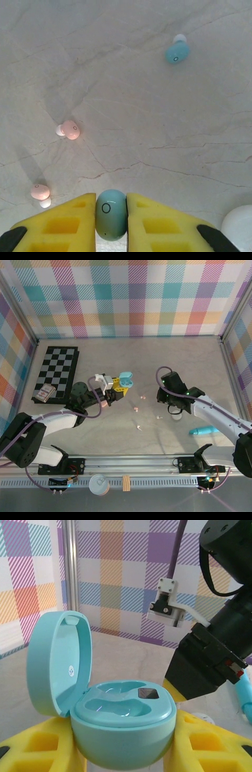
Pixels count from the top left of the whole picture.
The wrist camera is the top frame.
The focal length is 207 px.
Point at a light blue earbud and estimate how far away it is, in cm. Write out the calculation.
Pixel: (110, 218)
Endpoints: (111, 189), (111, 240)
Apparent span = 240 − 189 = 51 px
Real span ≈ 2.0 cm
Distance = focal length × real span ÷ apparent span = 207 × 2.0 ÷ 51 = 8.1 cm
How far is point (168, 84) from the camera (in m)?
0.199
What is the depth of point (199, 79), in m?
0.190
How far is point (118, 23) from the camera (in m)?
0.219
